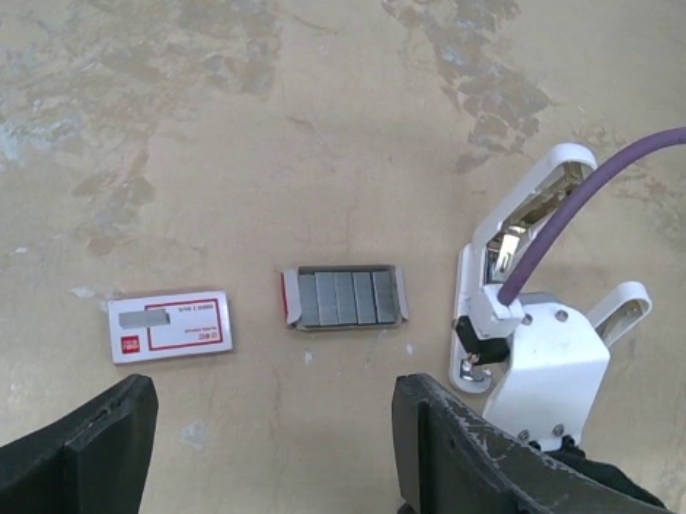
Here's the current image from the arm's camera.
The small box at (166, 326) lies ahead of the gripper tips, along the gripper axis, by 14.5 centimeters.
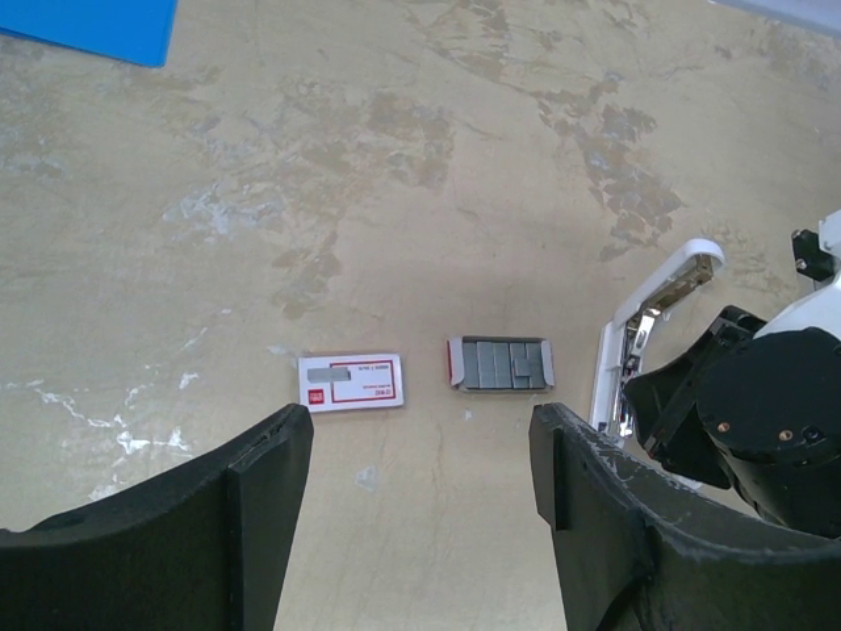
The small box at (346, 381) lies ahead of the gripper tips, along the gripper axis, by 14.3 centimeters.
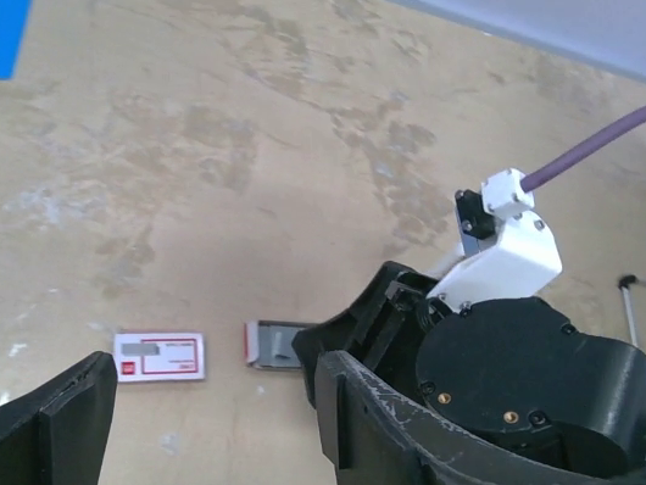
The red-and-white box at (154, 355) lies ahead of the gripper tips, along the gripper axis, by 14.4 centimeters.
